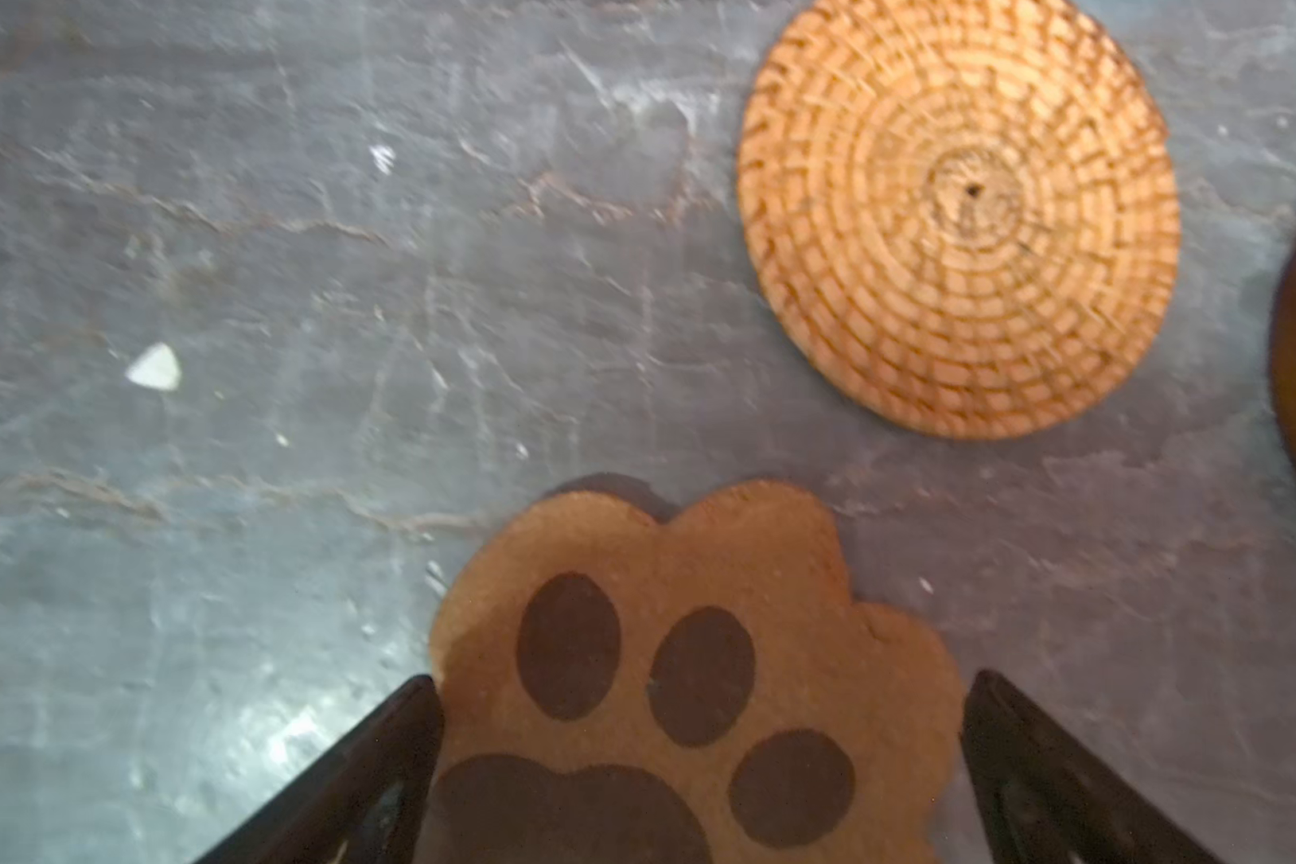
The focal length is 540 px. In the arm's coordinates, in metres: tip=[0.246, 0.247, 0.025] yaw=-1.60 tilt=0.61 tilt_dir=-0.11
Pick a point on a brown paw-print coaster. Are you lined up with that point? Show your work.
Brown paw-print coaster: pixel (768, 570)
Spot straight below the gripper: (687, 688)
Error right in the image ≈ 0.016 m
Error up in the image ≈ 0.020 m
Image right, in the arm's axes = (cos(yaw), sin(yaw)) = (cos(-1.60), sin(-1.60)) = (-0.029, -1.000)
Image up, in the arm's axes = (-sin(yaw), cos(yaw)) = (1.000, -0.029)
Move = error right × image right + error up × image up = 0.016 × (-0.029, -1.000) + 0.020 × (1.000, -0.029) = (0.020, -0.017) m
Target = tip + move = (0.246, 0.247) + (0.020, -0.017) = (0.266, 0.230) m
Distance to move = √(0.020² + (-0.017)²) = 0.026 m
Lined up (within 0.02 m)? 0.026 ≥ 0.02, so no
